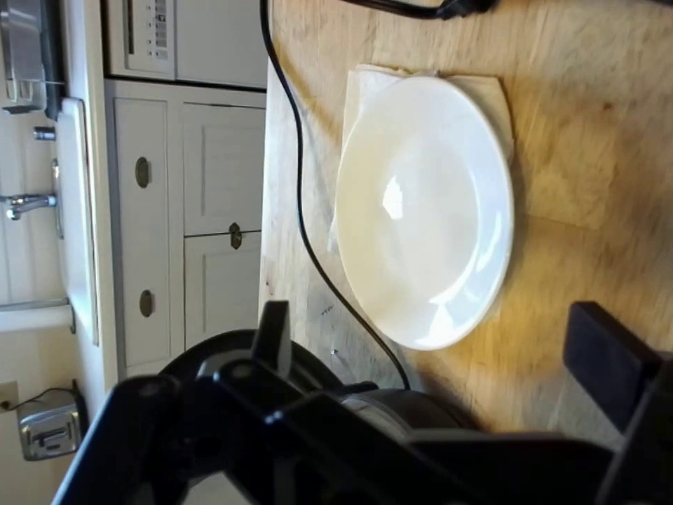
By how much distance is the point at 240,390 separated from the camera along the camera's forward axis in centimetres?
10.9

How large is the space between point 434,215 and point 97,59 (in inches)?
43.63

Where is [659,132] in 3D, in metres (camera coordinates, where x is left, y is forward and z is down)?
(-0.140, 0.225, -0.052)

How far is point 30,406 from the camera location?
174.5cm

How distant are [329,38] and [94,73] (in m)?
0.954

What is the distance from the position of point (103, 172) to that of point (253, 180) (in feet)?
1.459

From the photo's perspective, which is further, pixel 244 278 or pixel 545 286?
pixel 244 278

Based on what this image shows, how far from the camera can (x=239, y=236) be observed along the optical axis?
5.114 ft

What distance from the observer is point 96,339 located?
1.384m

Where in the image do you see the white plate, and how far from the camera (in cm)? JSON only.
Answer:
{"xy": [424, 210], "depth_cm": 34.2}

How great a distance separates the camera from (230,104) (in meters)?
1.439

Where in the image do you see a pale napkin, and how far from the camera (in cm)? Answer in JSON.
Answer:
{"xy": [494, 95], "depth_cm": 28.5}

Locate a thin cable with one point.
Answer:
[301,175]

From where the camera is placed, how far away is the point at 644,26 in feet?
0.742

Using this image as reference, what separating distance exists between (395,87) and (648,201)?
0.552 ft

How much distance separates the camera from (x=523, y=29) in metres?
0.274

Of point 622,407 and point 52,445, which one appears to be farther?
point 52,445

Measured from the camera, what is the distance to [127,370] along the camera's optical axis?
1431 millimetres

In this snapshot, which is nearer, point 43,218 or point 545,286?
point 545,286

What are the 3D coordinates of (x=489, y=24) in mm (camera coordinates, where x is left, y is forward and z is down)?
(-86, 291, -128)
